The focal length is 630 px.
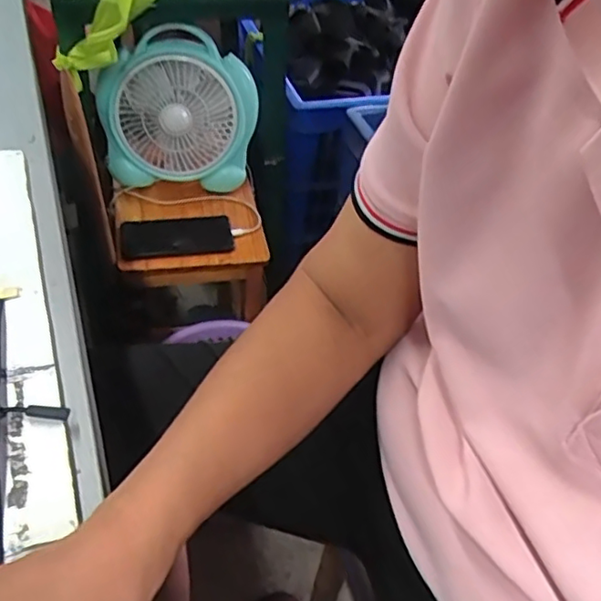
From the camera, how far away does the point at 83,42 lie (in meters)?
0.82

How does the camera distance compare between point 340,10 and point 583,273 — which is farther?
point 340,10

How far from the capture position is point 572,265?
252 millimetres

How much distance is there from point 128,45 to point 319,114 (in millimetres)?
379

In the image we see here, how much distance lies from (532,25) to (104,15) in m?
0.71

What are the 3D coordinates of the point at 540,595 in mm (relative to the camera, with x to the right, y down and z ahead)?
(109, 135, 296)

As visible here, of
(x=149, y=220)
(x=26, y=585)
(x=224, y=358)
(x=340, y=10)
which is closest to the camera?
(x=26, y=585)

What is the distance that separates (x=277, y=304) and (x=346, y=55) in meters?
1.11

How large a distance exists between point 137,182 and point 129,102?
0.13m

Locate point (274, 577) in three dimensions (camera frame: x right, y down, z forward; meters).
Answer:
(-0.044, 0.465, 1.060)

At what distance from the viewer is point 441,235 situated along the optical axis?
0.30 m

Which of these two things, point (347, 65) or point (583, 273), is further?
point (347, 65)

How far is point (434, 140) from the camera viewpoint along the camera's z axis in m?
0.28

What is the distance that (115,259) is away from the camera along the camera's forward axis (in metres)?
0.88

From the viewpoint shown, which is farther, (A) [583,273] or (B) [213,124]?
(B) [213,124]

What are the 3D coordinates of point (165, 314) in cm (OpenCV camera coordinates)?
(-29.7, 3.0, 136.3)

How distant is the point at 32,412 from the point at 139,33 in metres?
0.66

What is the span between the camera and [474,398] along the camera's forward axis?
1.016 feet

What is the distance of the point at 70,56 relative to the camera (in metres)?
0.83

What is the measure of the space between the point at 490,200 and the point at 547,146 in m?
0.04

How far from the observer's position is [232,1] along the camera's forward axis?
2.710 ft

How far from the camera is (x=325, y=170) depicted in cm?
123.1

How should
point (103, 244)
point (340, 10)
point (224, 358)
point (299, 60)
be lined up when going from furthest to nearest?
point (340, 10), point (299, 60), point (103, 244), point (224, 358)
